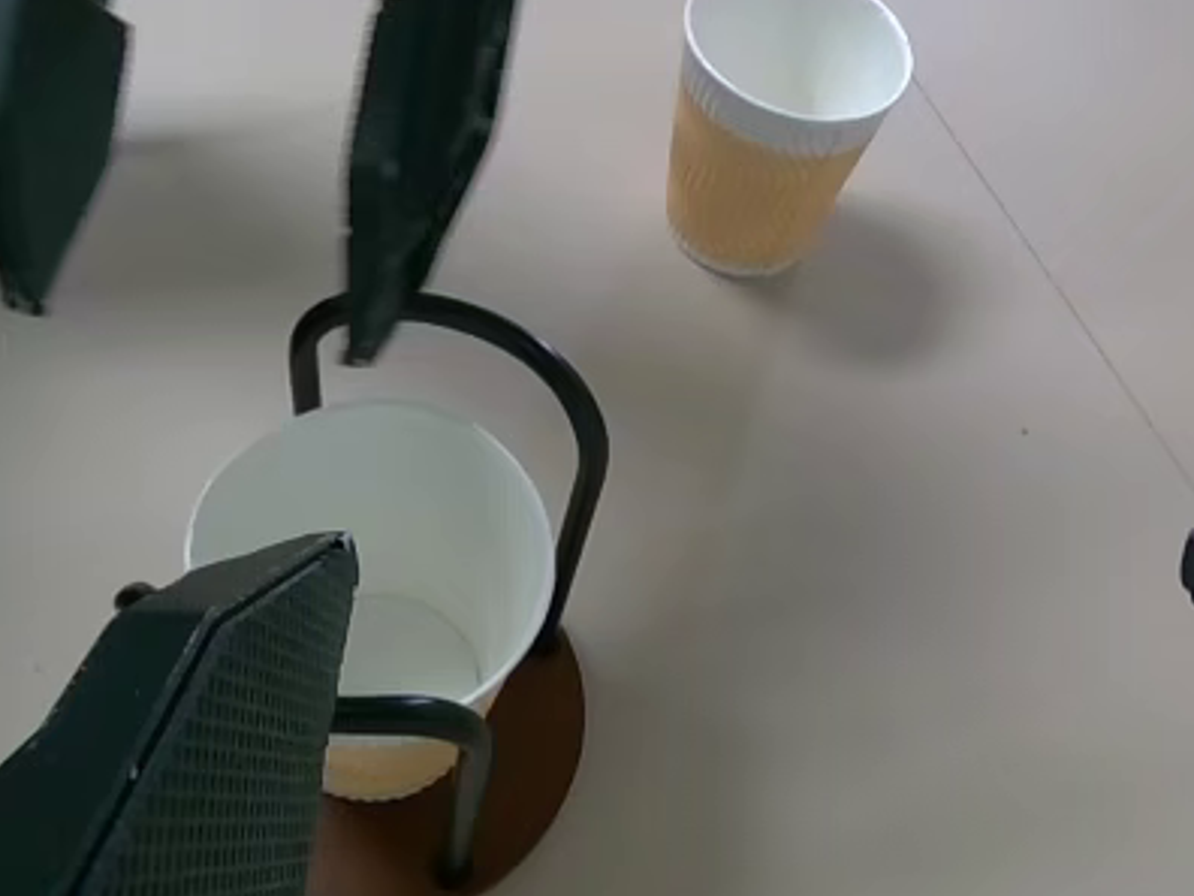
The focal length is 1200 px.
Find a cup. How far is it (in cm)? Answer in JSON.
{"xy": [797, 61], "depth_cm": 38.8}
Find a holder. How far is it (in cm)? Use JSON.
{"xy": [375, 882], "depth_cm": 28.2}
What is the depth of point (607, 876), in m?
0.296
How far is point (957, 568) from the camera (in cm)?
36.4
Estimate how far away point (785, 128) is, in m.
0.349
